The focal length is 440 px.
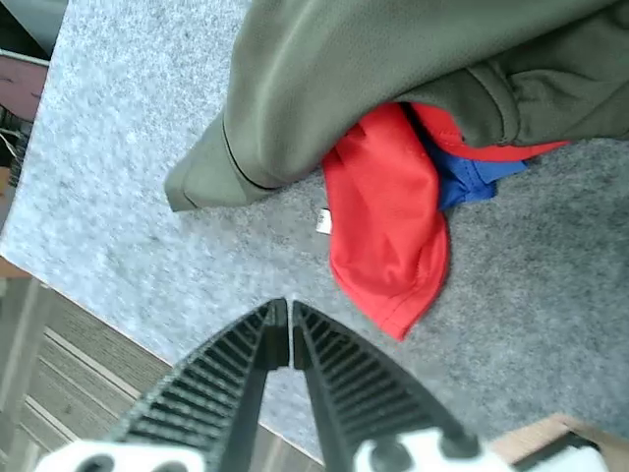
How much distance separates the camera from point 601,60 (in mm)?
156

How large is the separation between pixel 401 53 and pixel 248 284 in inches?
7.10

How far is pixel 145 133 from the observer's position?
325mm

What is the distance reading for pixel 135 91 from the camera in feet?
1.085

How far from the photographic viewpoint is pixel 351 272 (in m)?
0.246

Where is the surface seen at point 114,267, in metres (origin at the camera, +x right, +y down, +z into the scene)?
(-0.148, 0.023, 0.334)

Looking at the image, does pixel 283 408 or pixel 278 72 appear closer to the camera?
pixel 278 72

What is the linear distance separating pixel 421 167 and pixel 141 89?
0.231 m

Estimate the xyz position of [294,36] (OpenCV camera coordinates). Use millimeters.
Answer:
(-7, -79, 175)

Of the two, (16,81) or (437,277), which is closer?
(437,277)

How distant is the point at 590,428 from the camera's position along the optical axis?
20.7 centimetres

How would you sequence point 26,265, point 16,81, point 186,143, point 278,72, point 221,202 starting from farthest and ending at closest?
1. point 16,81
2. point 26,265
3. point 186,143
4. point 221,202
5. point 278,72

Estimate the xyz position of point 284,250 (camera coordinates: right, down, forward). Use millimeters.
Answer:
(-17, 8, 276)

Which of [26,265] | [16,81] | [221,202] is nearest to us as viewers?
[221,202]

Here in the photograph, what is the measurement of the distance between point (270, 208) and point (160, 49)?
14.9 centimetres

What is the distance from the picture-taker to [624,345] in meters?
0.203

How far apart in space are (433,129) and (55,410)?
4.599 feet

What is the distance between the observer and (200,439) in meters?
0.080

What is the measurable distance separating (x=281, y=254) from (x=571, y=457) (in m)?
0.182

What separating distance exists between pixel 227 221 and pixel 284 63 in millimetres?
135

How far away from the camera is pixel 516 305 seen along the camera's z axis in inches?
8.73

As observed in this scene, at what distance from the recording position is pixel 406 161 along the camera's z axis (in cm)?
20.0

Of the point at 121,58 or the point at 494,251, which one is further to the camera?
the point at 121,58
